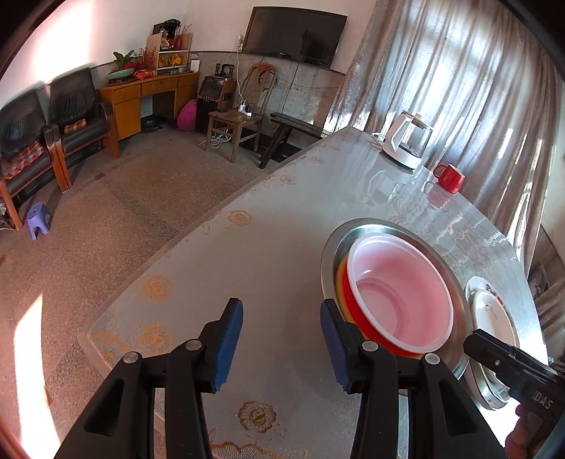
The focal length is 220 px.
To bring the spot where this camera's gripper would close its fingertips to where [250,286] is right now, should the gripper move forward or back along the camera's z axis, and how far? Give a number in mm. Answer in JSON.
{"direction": "forward", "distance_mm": 55}

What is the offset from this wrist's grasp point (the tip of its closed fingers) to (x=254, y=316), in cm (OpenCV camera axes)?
(-2.0, 2.2, 3.8)

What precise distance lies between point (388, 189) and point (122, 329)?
0.48m

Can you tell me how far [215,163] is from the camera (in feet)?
5.92

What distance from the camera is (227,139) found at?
2.11 m

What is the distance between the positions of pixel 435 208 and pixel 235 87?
7.562 ft

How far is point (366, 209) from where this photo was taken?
31.8cm

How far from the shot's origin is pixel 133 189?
1.35 meters

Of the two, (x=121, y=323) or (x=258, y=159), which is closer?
(x=121, y=323)

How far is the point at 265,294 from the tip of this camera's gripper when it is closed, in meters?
0.06

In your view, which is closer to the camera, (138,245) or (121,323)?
(121,323)

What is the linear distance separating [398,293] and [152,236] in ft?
4.25

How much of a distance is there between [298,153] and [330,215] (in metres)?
0.19

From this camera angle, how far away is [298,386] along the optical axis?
5.37 inches

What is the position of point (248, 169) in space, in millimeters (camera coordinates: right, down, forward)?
(-284, -677, 1835)

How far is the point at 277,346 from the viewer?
15.5cm

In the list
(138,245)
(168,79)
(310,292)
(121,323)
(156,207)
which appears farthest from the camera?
(168,79)

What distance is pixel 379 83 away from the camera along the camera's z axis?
1.28 metres

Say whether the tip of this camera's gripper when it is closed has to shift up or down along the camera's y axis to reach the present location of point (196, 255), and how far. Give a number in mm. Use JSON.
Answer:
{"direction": "up", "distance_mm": 26}

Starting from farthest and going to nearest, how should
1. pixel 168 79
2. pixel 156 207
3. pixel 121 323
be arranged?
pixel 168 79 > pixel 156 207 > pixel 121 323

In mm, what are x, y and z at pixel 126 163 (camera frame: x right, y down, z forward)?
(-1449, -777, 1555)

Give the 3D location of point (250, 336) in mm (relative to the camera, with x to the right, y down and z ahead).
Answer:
(-23, 70, 156)

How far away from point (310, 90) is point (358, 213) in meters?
1.94

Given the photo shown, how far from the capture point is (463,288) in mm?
257

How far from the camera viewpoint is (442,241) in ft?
1.09

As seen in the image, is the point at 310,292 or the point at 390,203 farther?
the point at 390,203

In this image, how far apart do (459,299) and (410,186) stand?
391mm
